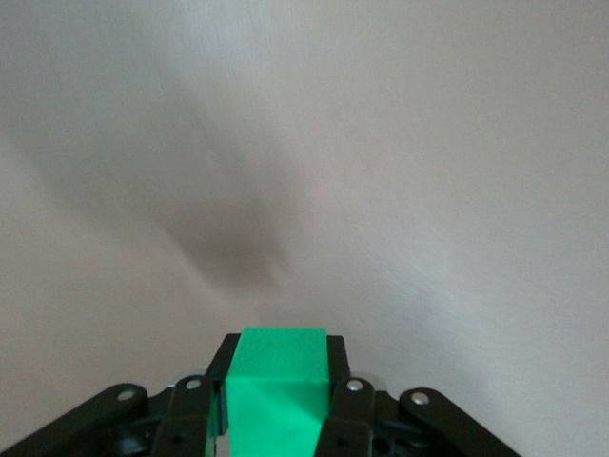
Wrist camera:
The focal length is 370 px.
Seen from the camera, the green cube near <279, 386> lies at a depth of 12.2 centimeters.
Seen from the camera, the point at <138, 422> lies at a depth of 10.6 centimeters.
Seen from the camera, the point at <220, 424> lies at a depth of 12.5 centimeters.
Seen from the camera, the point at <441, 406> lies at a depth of 10.6 centimeters.
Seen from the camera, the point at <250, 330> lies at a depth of 15.2 centimeters.
